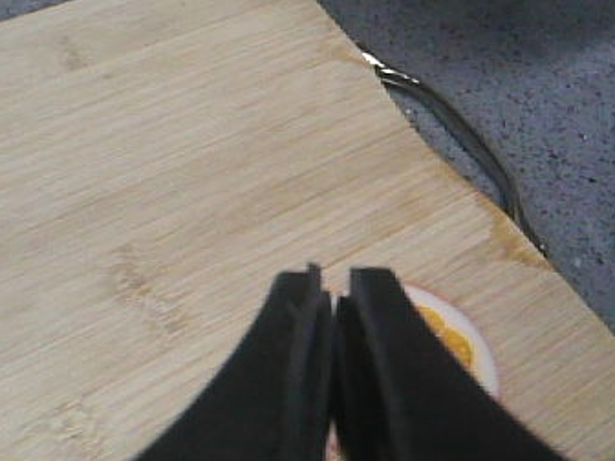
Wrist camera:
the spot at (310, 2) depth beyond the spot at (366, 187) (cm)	4.9
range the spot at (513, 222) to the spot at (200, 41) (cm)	13.3
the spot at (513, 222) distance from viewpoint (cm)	29.7
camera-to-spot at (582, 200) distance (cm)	32.6
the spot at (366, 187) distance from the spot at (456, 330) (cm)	5.8
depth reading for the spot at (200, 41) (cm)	33.4
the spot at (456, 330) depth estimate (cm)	27.2
